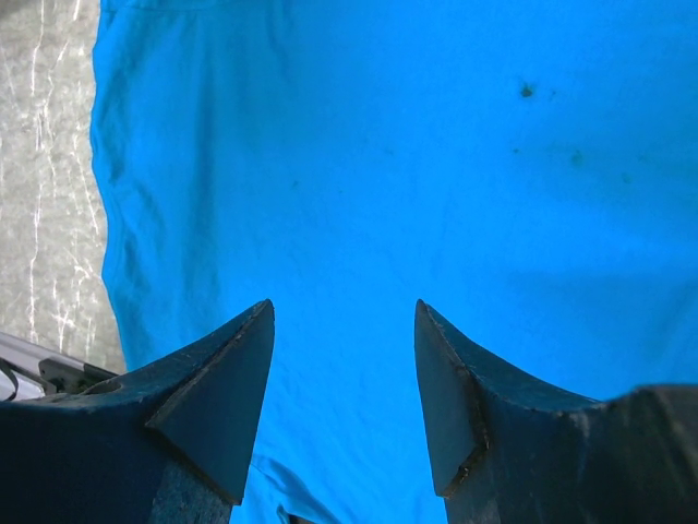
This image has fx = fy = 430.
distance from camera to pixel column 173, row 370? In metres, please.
Around 0.087 metres.
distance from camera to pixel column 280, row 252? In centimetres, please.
33.9 centimetres or so.
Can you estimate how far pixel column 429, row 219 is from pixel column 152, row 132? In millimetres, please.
They're about 250 millimetres apart.
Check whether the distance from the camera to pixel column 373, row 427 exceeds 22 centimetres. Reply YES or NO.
YES
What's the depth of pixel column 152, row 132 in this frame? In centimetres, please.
Its depth is about 36.2 centimetres.
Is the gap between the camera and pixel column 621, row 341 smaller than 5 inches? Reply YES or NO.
NO
